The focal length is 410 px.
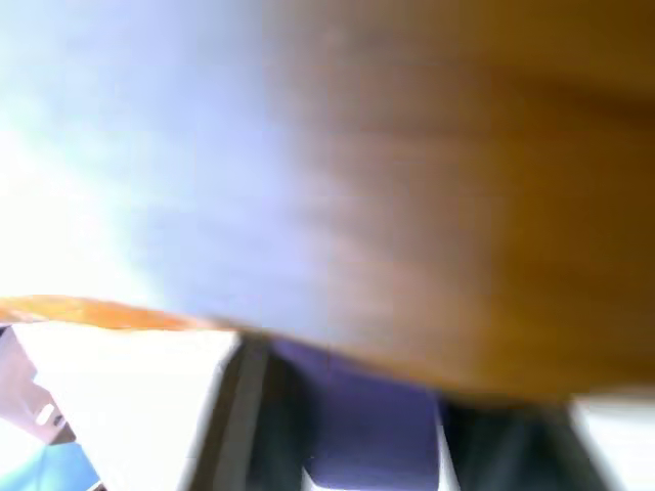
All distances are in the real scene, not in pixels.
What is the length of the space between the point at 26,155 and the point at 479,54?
0.068 meters

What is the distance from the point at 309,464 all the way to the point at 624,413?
3.95 inches

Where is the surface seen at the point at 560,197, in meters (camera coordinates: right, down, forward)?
(0.025, -0.005, 0.043)

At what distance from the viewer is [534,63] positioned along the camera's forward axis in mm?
41

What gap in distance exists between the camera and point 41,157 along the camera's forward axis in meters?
0.064

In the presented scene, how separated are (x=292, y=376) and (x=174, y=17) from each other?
54mm

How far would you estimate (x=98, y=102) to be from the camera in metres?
0.057

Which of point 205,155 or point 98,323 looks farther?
point 98,323

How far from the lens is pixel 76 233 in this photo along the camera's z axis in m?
0.068

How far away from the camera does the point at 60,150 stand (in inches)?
2.45

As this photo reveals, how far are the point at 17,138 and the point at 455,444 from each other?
8.7 cm

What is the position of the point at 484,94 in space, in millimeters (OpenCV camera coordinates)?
(17, -16, 43)

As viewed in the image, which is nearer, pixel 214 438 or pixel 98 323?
pixel 214 438

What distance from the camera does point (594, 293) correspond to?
45mm

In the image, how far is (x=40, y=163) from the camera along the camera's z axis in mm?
64

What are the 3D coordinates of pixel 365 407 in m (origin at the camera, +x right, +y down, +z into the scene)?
(0.006, 0.026, 0.065)

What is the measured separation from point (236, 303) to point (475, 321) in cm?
3.7

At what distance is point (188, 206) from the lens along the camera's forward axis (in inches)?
2.27

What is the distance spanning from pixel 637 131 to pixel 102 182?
68mm

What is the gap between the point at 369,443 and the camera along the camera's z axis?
70mm

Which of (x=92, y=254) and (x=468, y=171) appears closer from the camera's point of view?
(x=468, y=171)
